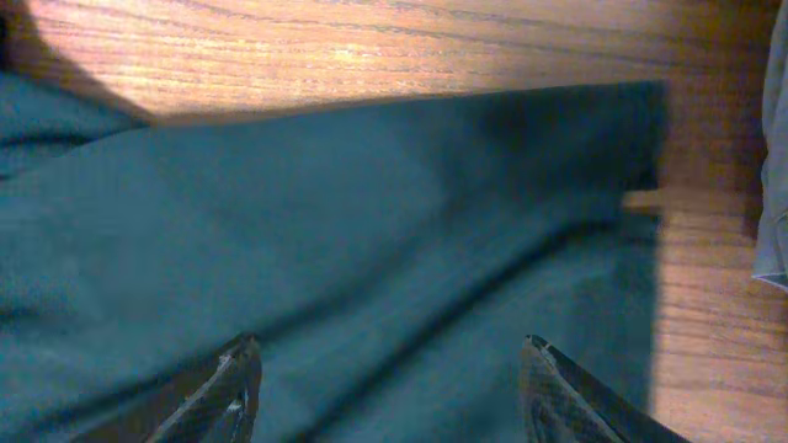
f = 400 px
Q1. Which way should I jog the tool to line it up with the grey garment at pixel (772, 228), left or right?
A. right
B. left
A1. A

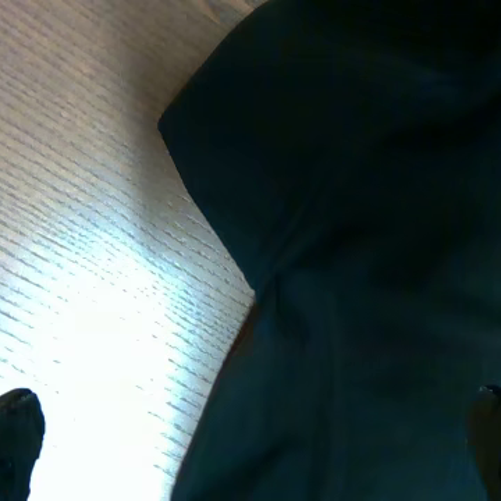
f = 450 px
Q2. Which way should I jog the tool to line it up with the grey garment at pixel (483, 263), left or right?
A. right
B. left
A2. A

